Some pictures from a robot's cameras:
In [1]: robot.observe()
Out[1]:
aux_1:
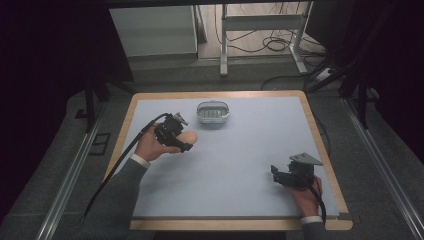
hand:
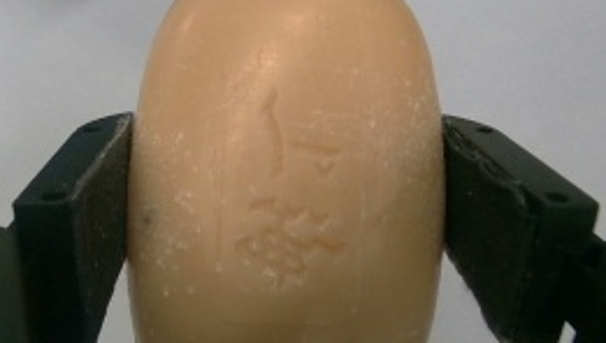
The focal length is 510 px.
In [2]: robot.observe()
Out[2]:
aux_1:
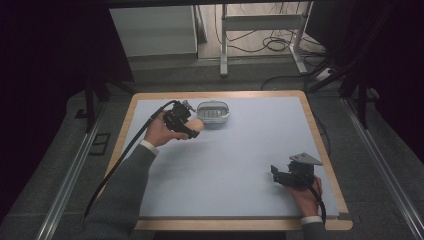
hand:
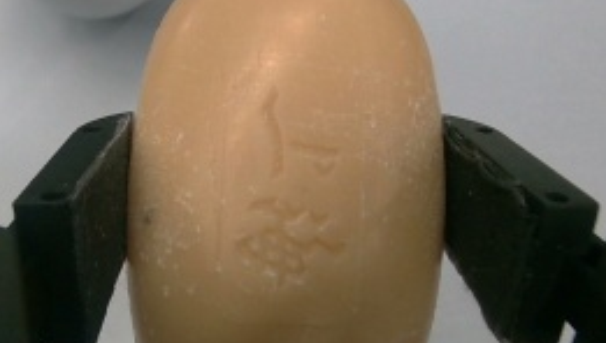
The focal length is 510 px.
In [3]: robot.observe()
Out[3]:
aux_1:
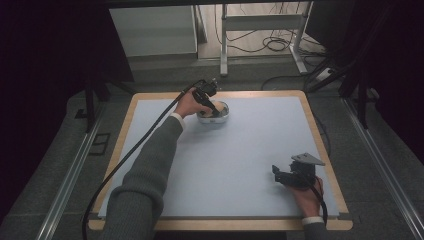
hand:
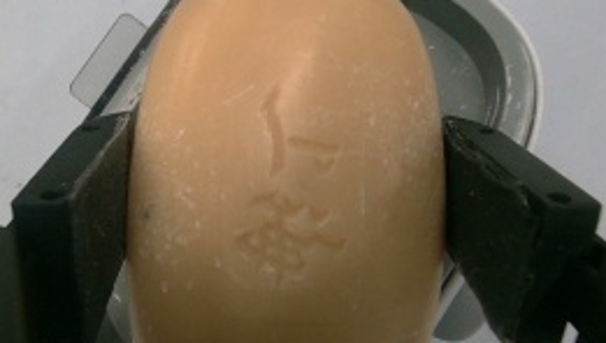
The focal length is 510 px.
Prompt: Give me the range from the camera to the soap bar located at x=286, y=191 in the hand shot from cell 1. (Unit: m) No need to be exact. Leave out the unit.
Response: 0.08

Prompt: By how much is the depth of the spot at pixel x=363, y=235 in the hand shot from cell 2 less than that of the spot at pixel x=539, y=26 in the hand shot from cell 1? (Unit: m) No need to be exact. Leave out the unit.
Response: 0.13

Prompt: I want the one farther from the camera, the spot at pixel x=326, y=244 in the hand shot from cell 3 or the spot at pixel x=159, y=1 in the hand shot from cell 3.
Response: spot at pixel x=159, y=1 in the hand shot from cell 3

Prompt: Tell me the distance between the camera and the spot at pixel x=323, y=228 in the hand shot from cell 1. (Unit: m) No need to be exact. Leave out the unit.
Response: 0.08

